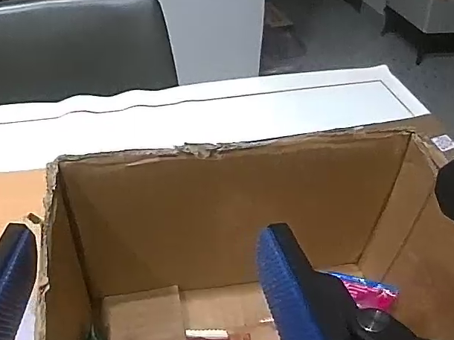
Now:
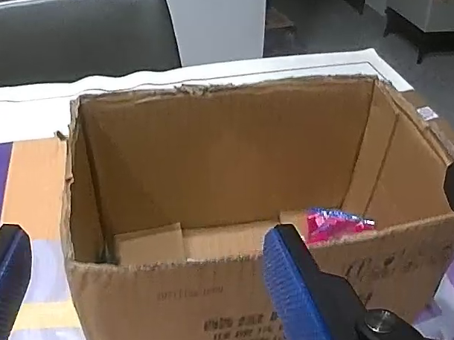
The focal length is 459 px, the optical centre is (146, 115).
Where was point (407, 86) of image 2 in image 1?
[420, 108]
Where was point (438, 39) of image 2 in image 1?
[438, 40]
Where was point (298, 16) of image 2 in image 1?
[295, 14]
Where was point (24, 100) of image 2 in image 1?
[4, 122]
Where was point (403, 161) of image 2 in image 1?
[439, 231]
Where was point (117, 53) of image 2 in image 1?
[108, 66]
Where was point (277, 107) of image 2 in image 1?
[297, 167]
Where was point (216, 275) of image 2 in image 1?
out of view
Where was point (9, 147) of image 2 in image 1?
out of view
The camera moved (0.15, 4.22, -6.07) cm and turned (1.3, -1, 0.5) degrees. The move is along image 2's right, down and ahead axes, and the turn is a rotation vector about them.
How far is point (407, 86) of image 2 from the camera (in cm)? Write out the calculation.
In image 1: (420, 108)
Lens distortion: too large to triangulate
Depth ≈ 58.4 cm
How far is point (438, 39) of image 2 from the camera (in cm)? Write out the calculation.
In image 1: (438, 40)
Lens distortion: too large to triangulate
Depth ≈ 210.1 cm
